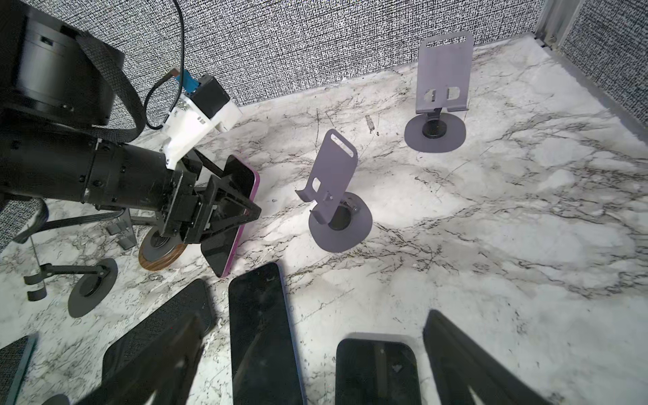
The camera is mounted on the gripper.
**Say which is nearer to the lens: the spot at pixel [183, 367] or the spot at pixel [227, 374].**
It looks like the spot at pixel [183, 367] is nearer.

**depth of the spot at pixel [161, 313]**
About 30.1 centimeters from the camera.

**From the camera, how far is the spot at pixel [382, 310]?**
23.8 centimeters or so.

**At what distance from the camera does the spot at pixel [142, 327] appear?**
It's roughly 29.8 centimeters from the lens.

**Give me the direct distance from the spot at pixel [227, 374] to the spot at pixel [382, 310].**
About 18.0 centimeters, straight-line.

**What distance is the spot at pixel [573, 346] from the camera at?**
Estimated at 18.5 centimeters.

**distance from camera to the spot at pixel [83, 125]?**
Its depth is about 16.9 centimeters.

